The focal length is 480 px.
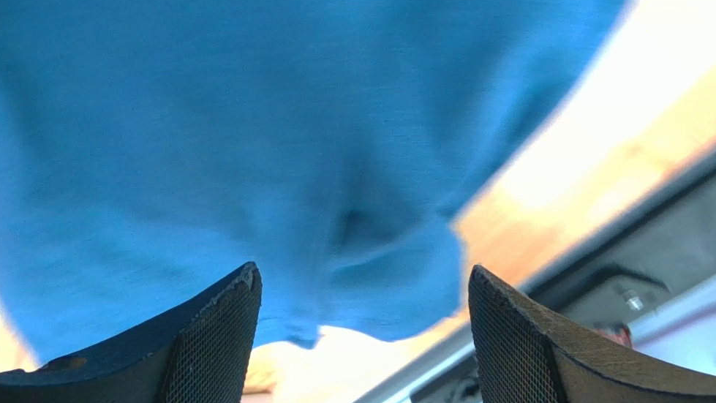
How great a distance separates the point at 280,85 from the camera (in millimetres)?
136

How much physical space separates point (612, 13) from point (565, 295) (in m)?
0.19

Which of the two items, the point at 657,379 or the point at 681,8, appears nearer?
the point at 657,379

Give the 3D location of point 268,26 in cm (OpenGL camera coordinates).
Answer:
(-2.3, 4.4, -12.2)

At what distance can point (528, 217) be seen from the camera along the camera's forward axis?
218mm

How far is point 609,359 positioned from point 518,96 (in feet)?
0.32

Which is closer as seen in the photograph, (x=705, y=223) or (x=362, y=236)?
(x=362, y=236)

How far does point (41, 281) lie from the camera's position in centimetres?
17.8

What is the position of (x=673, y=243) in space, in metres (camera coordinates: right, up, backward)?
(0.181, -0.024, -0.266)

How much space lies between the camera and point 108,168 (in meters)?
0.15

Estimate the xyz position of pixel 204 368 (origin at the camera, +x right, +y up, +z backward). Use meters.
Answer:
(-0.031, -0.034, -0.096)

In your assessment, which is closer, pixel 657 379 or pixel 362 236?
pixel 657 379

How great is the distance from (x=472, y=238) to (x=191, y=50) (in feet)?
0.49

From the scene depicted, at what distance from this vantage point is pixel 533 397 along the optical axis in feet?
0.29

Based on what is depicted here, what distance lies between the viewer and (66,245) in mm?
167

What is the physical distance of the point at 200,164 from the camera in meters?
0.15

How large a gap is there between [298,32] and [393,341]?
208 millimetres

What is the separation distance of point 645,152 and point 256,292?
17.0 cm

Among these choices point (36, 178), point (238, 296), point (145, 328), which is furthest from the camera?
point (36, 178)

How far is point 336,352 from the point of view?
289 millimetres

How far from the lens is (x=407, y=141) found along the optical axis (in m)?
0.16

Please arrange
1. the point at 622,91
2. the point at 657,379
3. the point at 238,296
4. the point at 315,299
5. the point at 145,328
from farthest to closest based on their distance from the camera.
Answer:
the point at 315,299 > the point at 622,91 > the point at 238,296 > the point at 145,328 > the point at 657,379

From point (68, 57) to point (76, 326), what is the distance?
5.23 inches
